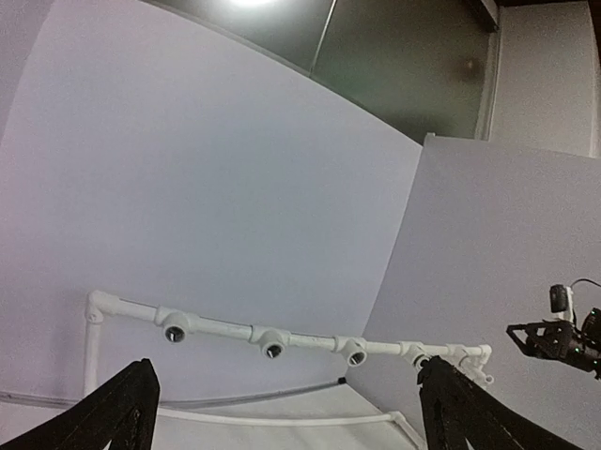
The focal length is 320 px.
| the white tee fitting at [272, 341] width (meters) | 0.06 |
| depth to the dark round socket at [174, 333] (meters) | 0.41 |
